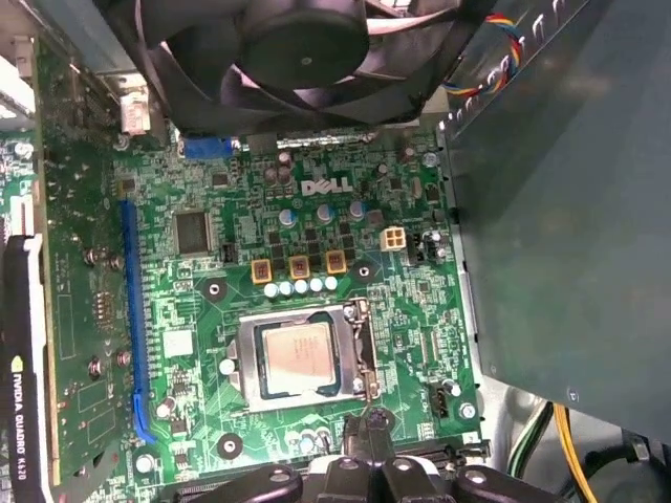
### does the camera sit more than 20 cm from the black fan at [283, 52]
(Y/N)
N

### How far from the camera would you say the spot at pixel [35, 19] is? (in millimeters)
137 mm

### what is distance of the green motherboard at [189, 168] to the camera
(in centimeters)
20.8 cm

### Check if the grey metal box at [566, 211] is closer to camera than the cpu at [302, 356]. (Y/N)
Y

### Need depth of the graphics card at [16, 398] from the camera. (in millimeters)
125 mm

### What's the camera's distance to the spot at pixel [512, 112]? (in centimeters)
16.8 cm

